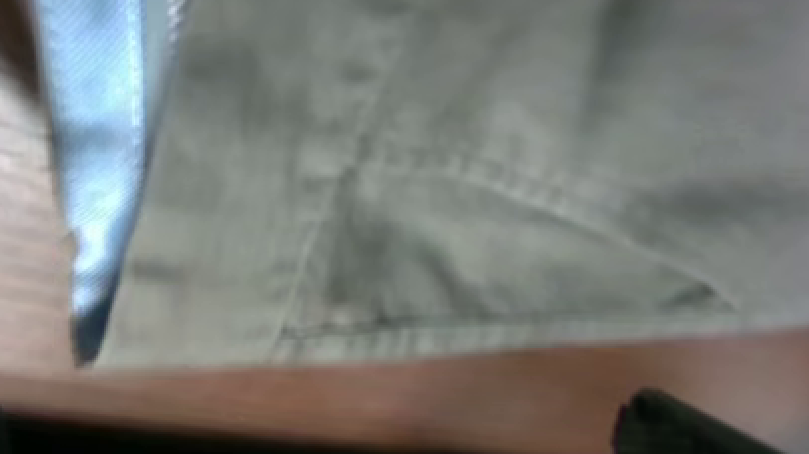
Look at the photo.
What is the khaki garment located at (552, 120)'s position relative to the fingertips, in the tool frame in cm?
5.3cm right, 2.5cm up, 6.4cm forward
